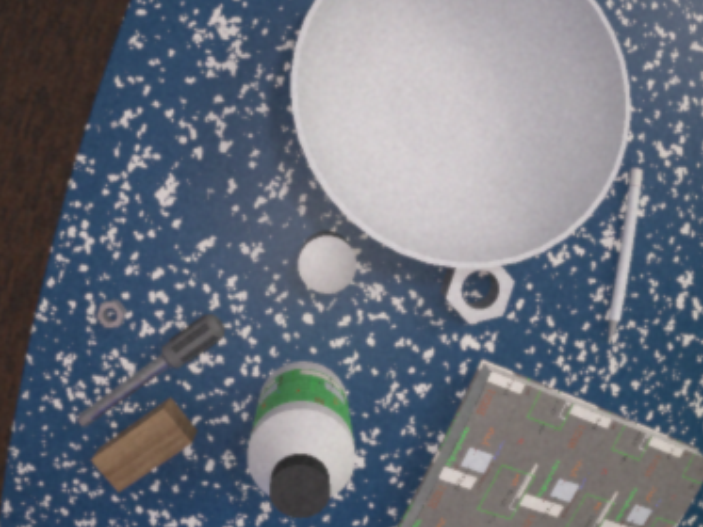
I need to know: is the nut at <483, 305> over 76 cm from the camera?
nope
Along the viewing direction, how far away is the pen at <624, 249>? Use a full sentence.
Seen from the camera, the pen at <624, 249> lies at a depth of 39.6 cm.
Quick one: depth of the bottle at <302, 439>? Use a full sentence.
The photo places the bottle at <302, 439> at a depth of 30.5 cm.
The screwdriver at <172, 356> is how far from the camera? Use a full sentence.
The camera is separated from the screwdriver at <172, 356> by 37.7 cm.
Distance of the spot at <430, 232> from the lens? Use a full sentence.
The spot at <430, 232> is at a depth of 35.9 cm.
